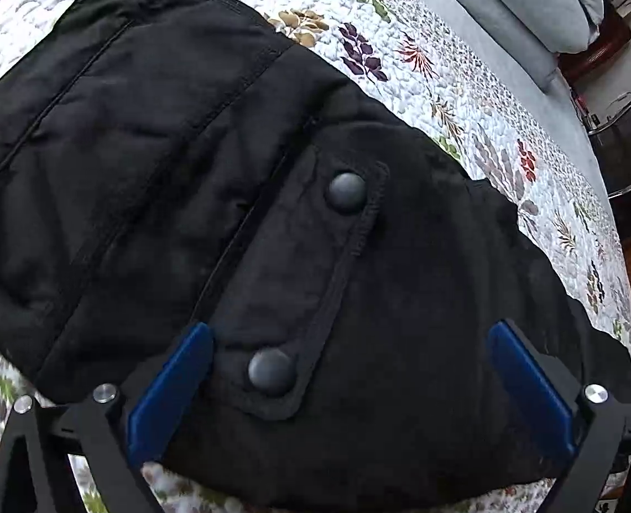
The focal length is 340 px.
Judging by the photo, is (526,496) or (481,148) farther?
(481,148)

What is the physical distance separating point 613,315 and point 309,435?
0.72m

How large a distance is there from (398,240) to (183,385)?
13.8 cm

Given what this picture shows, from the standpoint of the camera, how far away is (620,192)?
105.8 centimetres

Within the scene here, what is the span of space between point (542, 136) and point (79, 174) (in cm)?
82.8

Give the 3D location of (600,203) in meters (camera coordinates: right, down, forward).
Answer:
(0.840, -0.140, 0.736)

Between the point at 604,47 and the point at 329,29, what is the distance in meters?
2.06

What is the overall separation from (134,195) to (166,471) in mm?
120

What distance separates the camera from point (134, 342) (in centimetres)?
12.1

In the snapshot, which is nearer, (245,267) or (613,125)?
(245,267)

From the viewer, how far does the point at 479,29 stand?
0.66 m

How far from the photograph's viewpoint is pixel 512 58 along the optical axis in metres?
0.73

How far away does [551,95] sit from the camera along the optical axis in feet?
2.81

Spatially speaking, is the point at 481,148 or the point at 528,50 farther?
the point at 528,50

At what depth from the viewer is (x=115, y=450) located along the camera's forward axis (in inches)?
2.02

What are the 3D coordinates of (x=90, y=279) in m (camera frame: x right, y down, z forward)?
(-0.091, 0.011, 0.116)

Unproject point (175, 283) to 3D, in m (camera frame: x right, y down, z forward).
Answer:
(-0.060, 0.012, 0.136)

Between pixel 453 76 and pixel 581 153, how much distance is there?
0.73 m

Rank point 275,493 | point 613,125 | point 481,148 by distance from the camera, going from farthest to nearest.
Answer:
point 613,125 > point 481,148 > point 275,493

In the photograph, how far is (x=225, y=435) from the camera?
0.13 m

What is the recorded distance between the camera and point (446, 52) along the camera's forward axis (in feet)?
1.54

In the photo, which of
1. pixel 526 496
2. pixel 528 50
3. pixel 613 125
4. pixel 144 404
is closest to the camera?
pixel 144 404

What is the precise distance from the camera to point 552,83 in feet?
3.12
